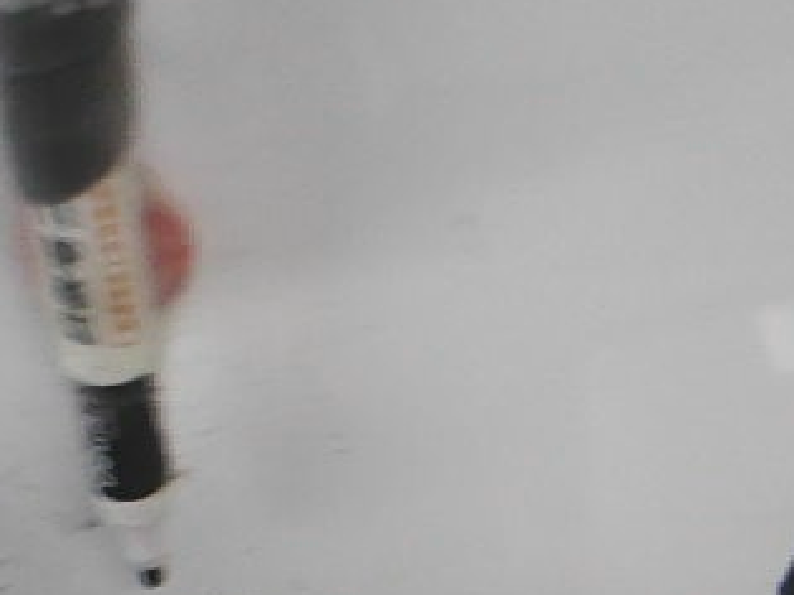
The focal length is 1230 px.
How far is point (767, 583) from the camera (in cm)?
31.8
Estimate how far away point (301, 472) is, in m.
0.272
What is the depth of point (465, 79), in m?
0.223
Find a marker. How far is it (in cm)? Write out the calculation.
Location: (56, 6)
Opposite edges: (29, 236), (143, 214)
Size in the image = sqrt((143 - 29)**2 + (236 - 214)**2) = 116 px
Physical size ~ 1.8 cm
Depth = focal length * physical size / size in the image = 1230 * 1.8 / 116 = 19.1 cm
